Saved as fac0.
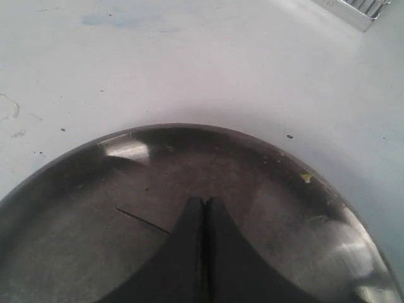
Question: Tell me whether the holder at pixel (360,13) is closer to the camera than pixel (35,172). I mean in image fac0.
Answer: nope

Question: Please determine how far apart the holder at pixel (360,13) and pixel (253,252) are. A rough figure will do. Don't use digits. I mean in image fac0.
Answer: twenty-seven centimetres

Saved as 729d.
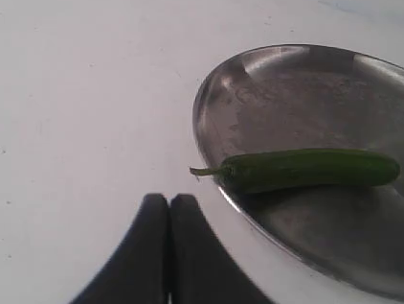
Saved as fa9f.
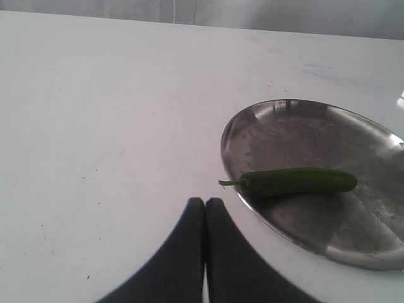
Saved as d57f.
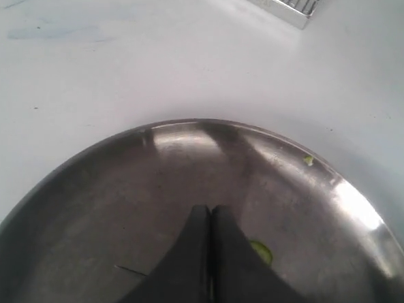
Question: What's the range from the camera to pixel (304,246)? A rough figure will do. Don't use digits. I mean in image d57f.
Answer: twenty-two centimetres

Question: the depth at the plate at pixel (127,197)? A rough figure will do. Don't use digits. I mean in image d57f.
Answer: twenty-two centimetres

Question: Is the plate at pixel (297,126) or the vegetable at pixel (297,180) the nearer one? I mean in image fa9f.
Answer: the vegetable

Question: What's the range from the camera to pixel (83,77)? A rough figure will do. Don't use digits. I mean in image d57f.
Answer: twenty-seven centimetres

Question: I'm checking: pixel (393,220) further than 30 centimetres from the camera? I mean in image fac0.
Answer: nope

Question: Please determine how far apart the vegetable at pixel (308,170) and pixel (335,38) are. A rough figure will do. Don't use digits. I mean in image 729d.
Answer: twenty-five centimetres

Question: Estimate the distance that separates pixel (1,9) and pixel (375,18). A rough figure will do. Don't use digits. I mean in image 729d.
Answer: forty-two centimetres

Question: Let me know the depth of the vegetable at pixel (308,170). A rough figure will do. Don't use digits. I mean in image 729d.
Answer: thirty-one centimetres

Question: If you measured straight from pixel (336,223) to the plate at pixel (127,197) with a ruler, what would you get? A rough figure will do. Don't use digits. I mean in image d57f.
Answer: fourteen centimetres

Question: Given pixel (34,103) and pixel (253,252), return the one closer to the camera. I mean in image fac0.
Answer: pixel (253,252)

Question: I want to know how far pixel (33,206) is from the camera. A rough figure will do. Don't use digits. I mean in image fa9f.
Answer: twenty-six centimetres

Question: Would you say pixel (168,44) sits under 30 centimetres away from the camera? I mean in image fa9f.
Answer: nope

